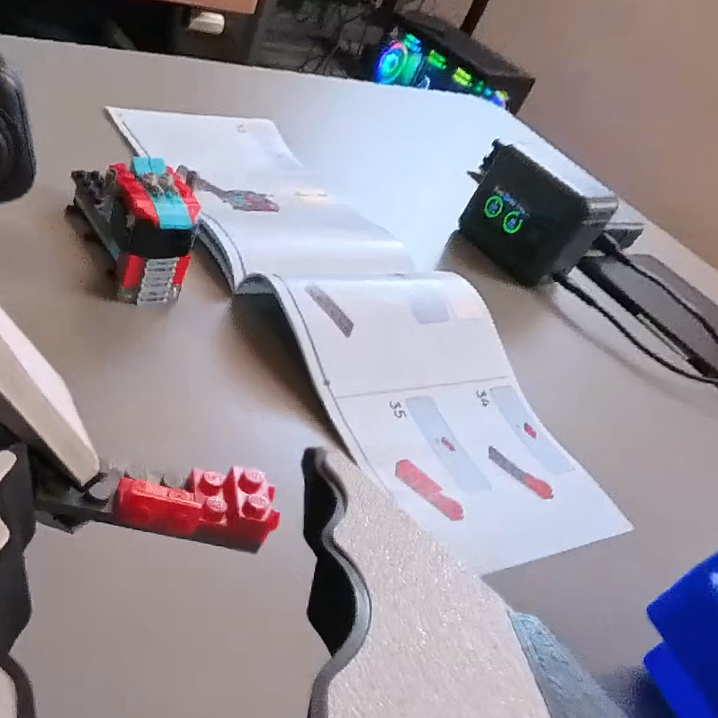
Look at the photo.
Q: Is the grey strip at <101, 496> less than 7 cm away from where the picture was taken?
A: No.
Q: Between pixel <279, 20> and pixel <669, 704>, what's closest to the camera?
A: Pixel <669, 704>.
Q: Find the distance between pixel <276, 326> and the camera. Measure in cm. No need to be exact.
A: 38 cm.
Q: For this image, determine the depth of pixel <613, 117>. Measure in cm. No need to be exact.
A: 306 cm.
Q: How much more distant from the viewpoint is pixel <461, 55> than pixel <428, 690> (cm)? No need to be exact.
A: 256 cm.
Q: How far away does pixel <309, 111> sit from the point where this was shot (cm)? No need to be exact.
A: 63 cm.
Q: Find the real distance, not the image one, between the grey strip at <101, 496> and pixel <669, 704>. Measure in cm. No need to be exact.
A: 24 cm.
